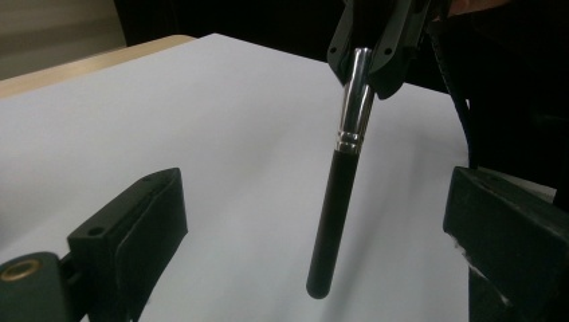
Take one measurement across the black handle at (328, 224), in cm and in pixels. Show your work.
Physical size ≈ 1.0 cm
Edges: (320, 223), (342, 227)
Size in pixels = √((342 - 320)² + (227 - 223)²) = 22 px
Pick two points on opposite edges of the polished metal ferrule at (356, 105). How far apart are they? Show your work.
Physical size ≈ 4.5 cm
Edges: (349, 153), (366, 48)
Size in pixels = √((366 - 349)² + (153 - 48)²) = 106 px
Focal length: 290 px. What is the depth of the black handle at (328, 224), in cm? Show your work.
Distance = focal length · physical size / size in pixels = 290 · 1.0 / 22 = 13.2 cm
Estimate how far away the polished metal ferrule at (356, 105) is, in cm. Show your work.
Distance = focal length · physical size / size in pixels = 290 · 4.5 / 106 = 12.3 cm
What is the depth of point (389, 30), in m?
0.12
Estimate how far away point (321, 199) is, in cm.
25.8
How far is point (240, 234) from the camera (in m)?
0.22
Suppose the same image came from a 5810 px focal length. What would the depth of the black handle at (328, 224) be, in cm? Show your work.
Distance = focal length · physical size / size in pixels = 5810 · 1.0 / 22 = 264.1 cm
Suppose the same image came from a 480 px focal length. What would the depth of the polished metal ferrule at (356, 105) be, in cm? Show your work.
Distance = focal length · physical size / size in pixels = 480 · 4.5 / 106 = 20.4 cm
